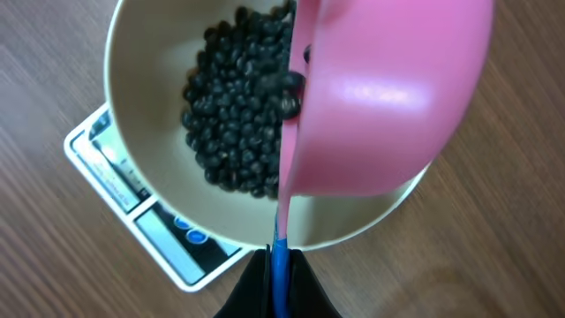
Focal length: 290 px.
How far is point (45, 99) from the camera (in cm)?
22.2
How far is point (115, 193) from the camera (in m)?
0.211
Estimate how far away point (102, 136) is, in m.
0.209
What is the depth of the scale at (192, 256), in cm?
21.5
